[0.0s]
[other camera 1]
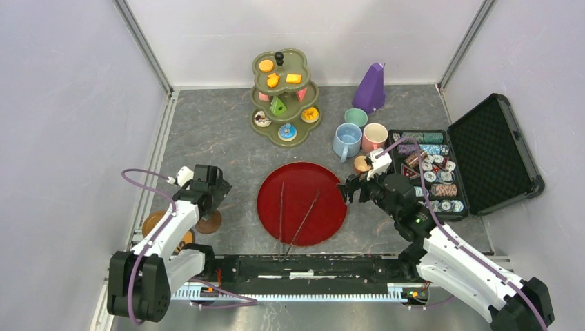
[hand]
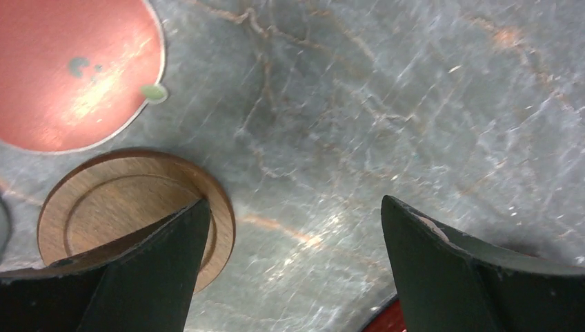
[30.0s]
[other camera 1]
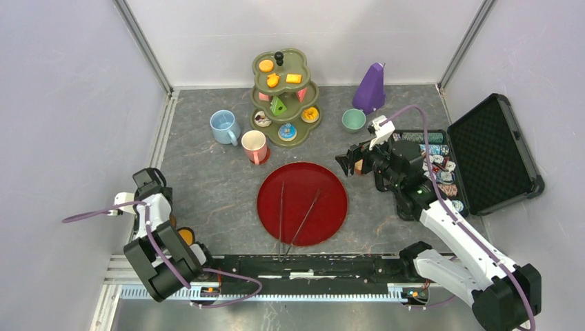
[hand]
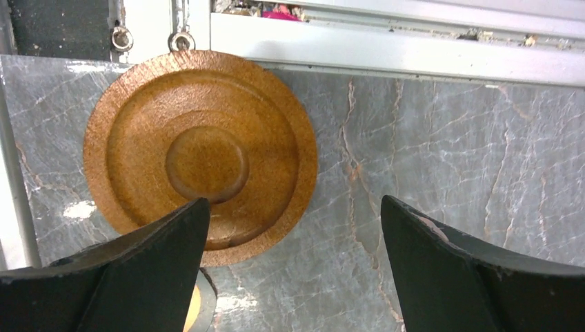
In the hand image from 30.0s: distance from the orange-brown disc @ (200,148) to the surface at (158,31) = 6.3 centimeters.
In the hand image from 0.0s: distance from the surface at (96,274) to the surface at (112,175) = 8.1 centimeters.
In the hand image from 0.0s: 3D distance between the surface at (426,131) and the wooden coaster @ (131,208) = 16.9 centimeters.
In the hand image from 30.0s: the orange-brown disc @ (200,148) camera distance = 14.5 centimeters.
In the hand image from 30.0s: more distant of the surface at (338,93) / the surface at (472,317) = The surface at (338,93).
